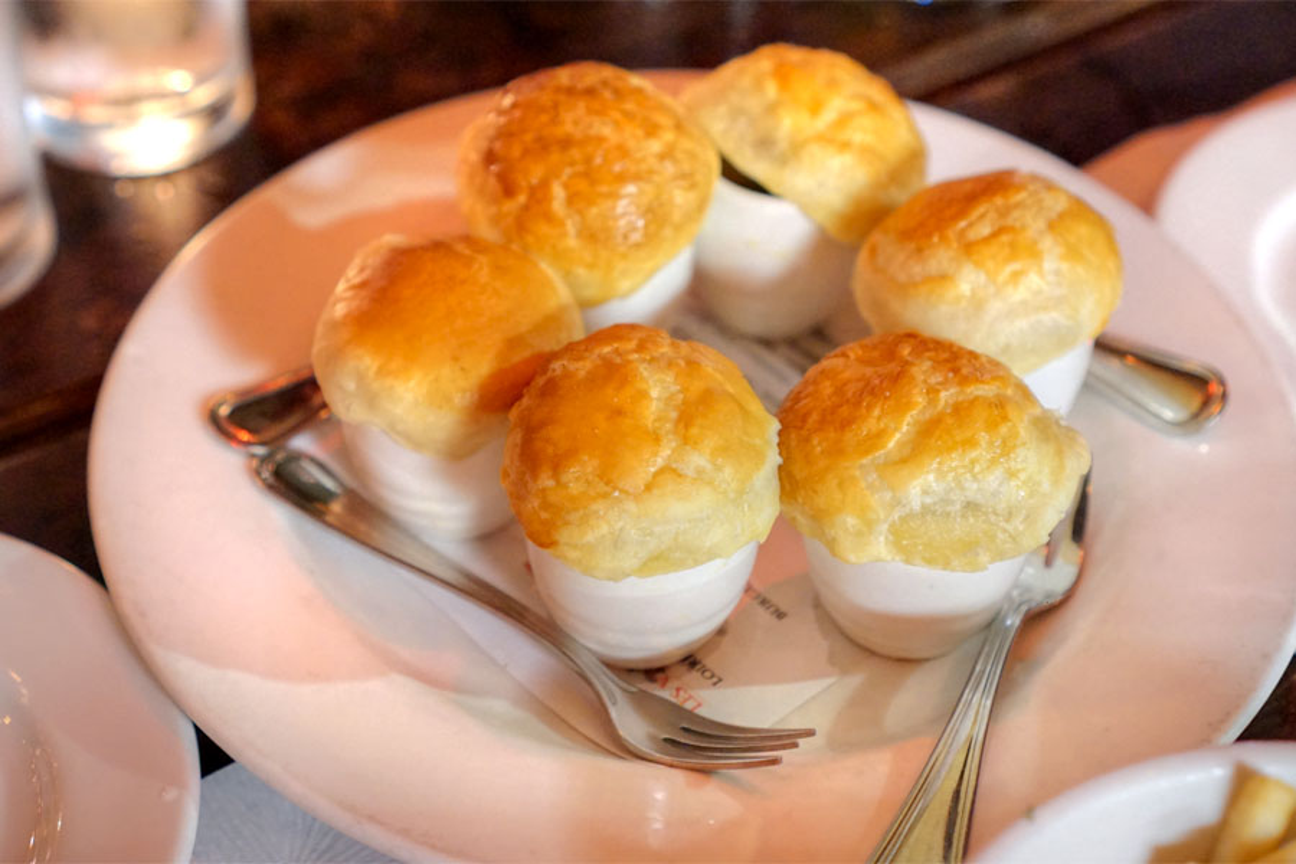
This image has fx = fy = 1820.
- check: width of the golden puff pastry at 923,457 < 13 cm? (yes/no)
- Yes
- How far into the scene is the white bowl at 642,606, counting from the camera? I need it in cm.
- 39.8 cm
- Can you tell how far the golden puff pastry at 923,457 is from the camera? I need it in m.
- 0.387 m
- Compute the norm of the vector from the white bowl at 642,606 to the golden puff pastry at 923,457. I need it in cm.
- 6.9 cm
